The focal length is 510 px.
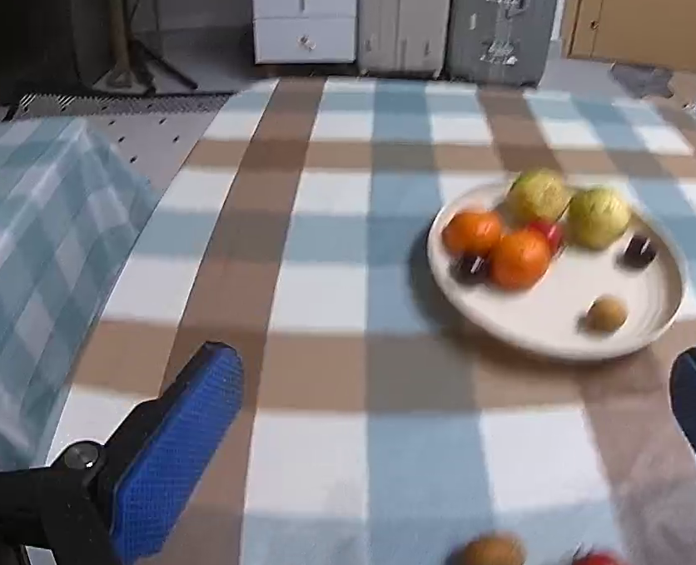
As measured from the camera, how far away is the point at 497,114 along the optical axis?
1.883 ft

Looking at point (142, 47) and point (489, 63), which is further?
point (142, 47)

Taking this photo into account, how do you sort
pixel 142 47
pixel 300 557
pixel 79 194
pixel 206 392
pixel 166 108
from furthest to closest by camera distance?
pixel 142 47
pixel 166 108
pixel 79 194
pixel 300 557
pixel 206 392

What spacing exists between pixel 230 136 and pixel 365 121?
0.155m

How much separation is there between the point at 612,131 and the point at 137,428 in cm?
61.9

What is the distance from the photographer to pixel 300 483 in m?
0.269

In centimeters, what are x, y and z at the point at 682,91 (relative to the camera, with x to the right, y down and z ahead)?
(143.7, -80.4, 176.7)

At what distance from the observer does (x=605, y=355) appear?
0.292m

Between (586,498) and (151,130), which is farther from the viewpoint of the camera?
(151,130)

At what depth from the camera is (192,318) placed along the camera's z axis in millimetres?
356

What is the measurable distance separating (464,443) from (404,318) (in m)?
0.103

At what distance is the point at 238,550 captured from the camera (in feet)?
0.788

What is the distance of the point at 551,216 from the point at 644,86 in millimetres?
1940

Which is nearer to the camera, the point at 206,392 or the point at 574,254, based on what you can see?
the point at 206,392

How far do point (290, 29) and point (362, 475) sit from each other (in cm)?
159.1

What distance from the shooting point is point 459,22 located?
4.825ft

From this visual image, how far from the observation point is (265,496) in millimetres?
263

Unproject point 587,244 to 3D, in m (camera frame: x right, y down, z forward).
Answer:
(0.197, -0.028, 0.391)

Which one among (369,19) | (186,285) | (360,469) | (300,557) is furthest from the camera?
(369,19)

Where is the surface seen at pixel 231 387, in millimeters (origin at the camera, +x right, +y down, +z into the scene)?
(-28, 25, 117)

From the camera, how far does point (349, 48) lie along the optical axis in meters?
1.581

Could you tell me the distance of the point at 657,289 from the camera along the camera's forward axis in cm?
34.6

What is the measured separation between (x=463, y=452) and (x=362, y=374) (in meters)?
0.080
